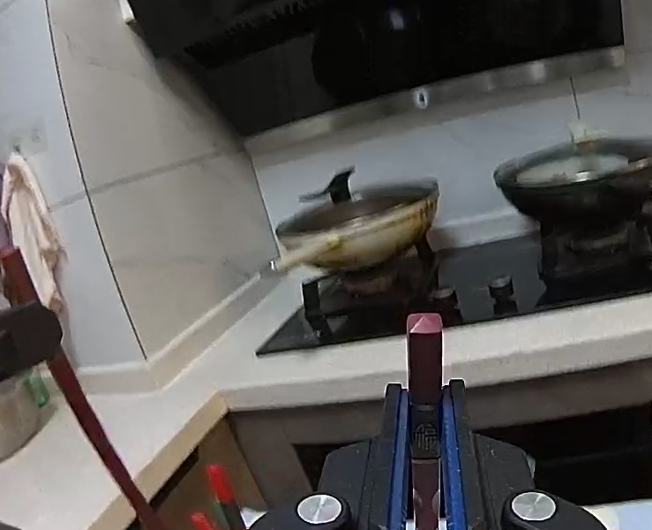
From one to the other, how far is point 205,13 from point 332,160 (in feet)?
1.608

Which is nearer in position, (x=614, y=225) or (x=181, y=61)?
(x=614, y=225)

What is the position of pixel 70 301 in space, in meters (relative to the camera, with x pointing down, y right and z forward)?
(0.066, -0.480, 0.940)

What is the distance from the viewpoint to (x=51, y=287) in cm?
89.8

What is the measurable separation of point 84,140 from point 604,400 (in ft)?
2.969

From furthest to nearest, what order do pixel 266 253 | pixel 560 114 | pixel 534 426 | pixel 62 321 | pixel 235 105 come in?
pixel 266 253 > pixel 235 105 > pixel 560 114 > pixel 62 321 > pixel 534 426

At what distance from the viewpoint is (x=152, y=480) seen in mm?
673

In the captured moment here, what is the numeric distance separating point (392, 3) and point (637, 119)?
1.920ft

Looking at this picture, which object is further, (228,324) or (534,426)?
(228,324)

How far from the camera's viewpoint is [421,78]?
1091 mm

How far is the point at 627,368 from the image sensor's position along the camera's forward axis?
0.631 meters

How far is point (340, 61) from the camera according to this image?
109.4 cm

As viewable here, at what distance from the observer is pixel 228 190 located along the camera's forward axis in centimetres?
124.7

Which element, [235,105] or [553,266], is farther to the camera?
[235,105]

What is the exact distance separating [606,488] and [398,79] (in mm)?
878

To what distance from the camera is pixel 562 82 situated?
1059 millimetres

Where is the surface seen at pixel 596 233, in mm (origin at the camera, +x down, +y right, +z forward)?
(-56, 466, 865)

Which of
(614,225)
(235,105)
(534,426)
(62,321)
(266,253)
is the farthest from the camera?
(266,253)

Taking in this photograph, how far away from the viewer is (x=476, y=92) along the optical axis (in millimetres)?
1094

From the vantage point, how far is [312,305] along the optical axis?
1.022 m

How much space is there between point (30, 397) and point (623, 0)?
1.430 metres

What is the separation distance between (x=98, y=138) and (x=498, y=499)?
0.952m

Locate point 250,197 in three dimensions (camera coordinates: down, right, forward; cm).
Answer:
(-16.4, -18.9, 133.4)
